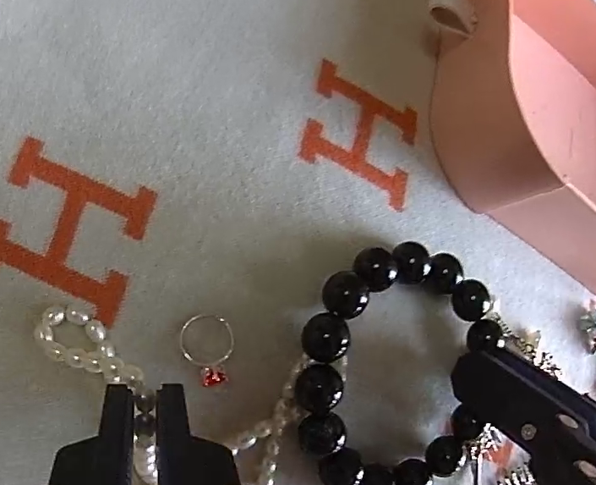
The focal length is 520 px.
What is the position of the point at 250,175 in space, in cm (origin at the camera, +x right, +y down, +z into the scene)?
(-1.5, -2.2, 17.2)

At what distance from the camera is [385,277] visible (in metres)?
0.174

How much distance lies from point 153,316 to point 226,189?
0.048 m

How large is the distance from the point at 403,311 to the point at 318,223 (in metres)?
0.046

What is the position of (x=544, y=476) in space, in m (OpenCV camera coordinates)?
(0.072, 0.061, 0.122)

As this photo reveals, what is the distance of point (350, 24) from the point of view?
0.203 meters

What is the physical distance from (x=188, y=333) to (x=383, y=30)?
150mm

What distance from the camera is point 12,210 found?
139mm

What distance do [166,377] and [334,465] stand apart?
0.061 metres

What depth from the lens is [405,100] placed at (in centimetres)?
20.6

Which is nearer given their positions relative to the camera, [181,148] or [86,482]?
[86,482]

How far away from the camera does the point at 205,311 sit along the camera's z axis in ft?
0.517

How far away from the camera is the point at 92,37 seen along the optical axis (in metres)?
0.159

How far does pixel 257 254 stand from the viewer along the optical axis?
168 mm

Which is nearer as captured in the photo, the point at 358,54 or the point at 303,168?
the point at 303,168

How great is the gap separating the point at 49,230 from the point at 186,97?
6.4 centimetres

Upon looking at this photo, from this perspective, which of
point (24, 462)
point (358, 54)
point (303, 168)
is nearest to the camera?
point (24, 462)

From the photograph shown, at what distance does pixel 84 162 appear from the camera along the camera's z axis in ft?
0.493

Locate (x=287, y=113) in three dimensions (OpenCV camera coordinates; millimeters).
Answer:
(-3, -45, 182)

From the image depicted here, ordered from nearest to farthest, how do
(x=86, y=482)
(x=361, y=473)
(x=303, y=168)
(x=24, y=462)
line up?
(x=86, y=482)
(x=24, y=462)
(x=361, y=473)
(x=303, y=168)

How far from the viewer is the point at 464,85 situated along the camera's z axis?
0.191 meters

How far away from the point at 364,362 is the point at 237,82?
107mm

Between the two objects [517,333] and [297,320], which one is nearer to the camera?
[297,320]
